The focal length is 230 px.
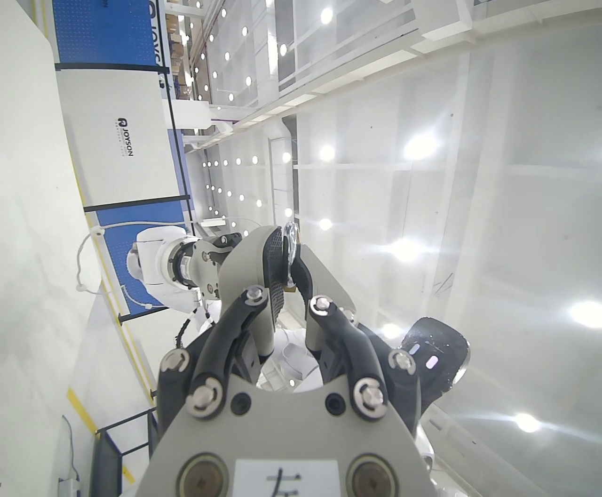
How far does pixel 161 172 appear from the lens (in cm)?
265.7

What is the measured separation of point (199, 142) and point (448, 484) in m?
13.02

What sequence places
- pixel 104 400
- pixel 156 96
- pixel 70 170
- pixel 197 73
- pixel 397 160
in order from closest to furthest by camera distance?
pixel 70 170 < pixel 104 400 < pixel 156 96 < pixel 397 160 < pixel 197 73

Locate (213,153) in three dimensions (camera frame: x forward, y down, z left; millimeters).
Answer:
(9948, -4277, 3542)

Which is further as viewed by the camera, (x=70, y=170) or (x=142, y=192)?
(x=142, y=192)

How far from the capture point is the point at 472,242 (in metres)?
3.75

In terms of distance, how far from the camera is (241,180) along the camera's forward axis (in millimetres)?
9409

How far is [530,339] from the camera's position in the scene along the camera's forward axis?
3.21 meters

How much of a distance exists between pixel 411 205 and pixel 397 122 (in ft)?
5.52

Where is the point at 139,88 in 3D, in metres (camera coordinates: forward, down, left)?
(2.310, -1.740, 1.667)

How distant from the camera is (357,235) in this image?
5712 mm

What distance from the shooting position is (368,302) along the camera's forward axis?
5.84 m

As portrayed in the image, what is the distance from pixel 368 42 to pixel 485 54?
7.281 ft

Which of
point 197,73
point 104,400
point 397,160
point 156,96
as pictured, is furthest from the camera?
point 197,73

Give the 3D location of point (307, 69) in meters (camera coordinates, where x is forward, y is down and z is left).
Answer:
(5.760, -4.739, -0.407)

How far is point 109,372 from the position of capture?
217.2 cm

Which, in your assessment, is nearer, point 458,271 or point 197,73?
point 458,271

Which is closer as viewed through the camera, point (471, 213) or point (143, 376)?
point (143, 376)

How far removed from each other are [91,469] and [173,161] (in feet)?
9.58

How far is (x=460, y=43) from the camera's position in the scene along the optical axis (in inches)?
125.28

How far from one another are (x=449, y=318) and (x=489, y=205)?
221.3 cm

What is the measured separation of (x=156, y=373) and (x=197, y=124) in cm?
679.6

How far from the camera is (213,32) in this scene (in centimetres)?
769.1
